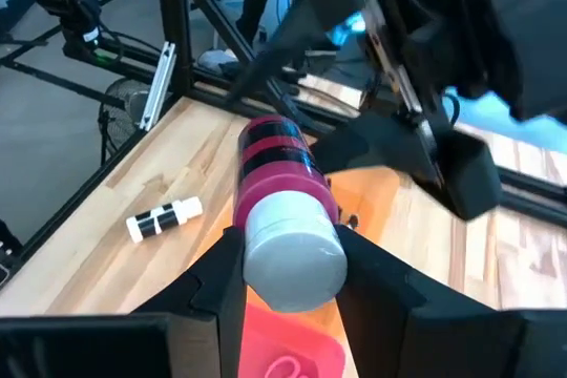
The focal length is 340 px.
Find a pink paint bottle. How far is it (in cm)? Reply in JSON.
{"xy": [287, 210], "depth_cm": 8.9}
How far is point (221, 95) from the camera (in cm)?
64.0
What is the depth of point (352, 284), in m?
0.086
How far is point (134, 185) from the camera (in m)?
0.522
